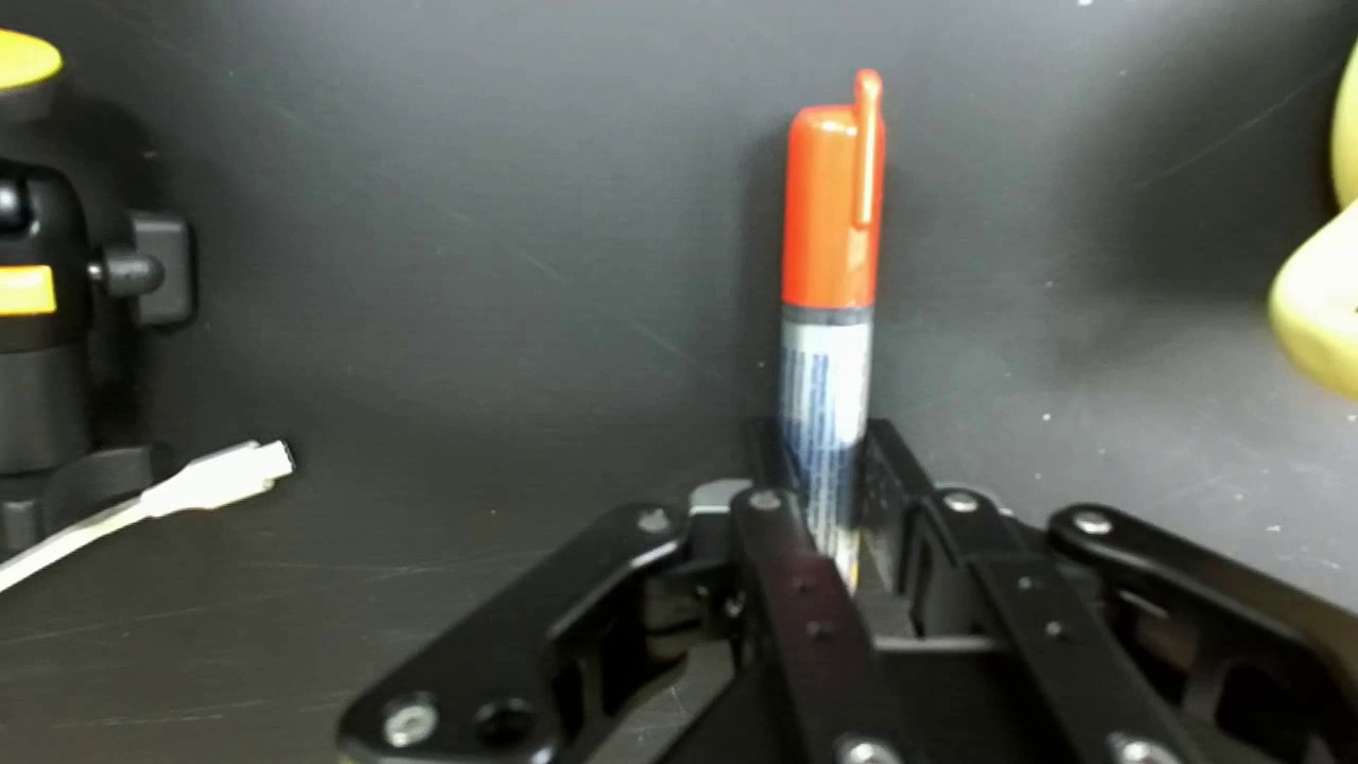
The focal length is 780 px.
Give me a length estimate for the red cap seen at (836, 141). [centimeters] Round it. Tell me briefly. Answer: The longest measurement of the red cap seen at (836, 141) is around 4cm.
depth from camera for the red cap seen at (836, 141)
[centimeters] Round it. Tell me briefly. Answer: The red cap seen at (836, 141) is at a depth of 14cm.
